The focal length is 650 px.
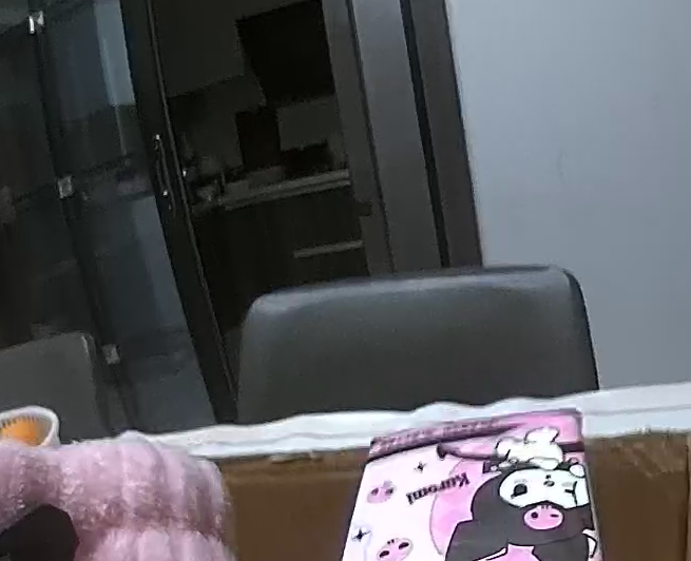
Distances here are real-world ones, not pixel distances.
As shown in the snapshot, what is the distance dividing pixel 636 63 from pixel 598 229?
1.193ft

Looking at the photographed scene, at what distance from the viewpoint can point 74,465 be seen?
0.144 m

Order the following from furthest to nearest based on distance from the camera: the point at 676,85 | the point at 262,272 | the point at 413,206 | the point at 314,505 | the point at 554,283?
the point at 262,272 > the point at 413,206 > the point at 676,85 > the point at 554,283 > the point at 314,505

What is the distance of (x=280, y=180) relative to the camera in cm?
365.6

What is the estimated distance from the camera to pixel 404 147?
149.4cm

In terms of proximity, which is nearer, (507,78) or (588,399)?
(588,399)

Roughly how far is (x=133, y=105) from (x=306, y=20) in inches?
81.61

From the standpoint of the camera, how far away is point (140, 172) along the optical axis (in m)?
1.669

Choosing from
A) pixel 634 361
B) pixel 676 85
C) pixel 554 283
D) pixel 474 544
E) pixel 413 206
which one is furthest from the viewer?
pixel 413 206

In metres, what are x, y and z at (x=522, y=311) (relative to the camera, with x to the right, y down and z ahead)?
(0.164, 0.027, 0.592)

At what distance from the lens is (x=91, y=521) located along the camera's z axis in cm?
13.8

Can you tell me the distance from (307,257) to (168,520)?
338.6 centimetres

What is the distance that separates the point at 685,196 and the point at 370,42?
31.08 inches

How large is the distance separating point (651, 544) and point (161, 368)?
1751 millimetres

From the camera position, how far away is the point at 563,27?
3.935 ft

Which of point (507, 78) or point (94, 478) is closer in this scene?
point (94, 478)

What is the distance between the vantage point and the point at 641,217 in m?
1.248

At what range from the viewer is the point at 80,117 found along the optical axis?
1671 mm

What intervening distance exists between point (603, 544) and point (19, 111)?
195.9 centimetres

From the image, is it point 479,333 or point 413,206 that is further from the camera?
point 413,206

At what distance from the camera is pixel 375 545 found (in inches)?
4.67

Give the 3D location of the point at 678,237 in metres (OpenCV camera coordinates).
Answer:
(0.681, -0.117, 1.236)

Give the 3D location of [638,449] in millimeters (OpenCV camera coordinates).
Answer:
(94, 52, 188)
